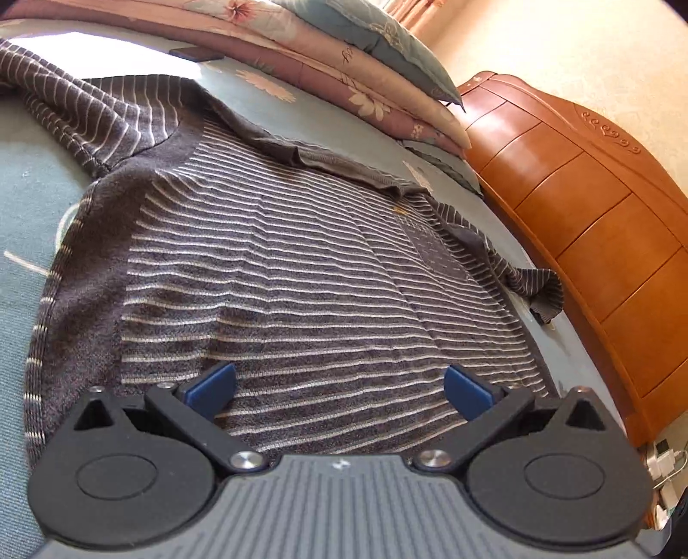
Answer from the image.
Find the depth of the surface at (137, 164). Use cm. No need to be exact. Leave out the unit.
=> 16
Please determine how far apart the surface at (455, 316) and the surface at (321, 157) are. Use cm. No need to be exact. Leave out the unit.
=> 25
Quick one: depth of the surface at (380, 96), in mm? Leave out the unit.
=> 849
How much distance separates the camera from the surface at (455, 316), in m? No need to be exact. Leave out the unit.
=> 0.32
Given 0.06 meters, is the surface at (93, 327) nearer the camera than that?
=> nope
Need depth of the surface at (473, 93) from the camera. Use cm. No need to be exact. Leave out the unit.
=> 133
